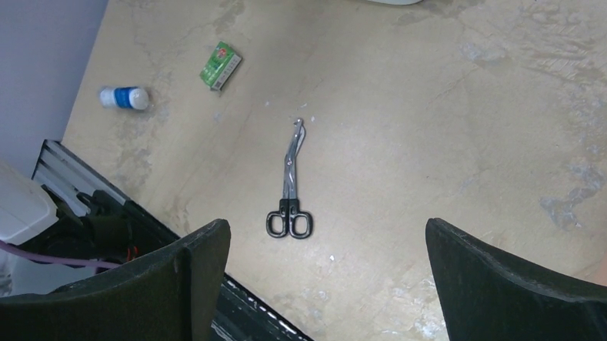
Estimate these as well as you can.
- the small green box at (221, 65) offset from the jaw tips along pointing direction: 32.2 cm
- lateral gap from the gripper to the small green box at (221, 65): Left: 14.4 cm
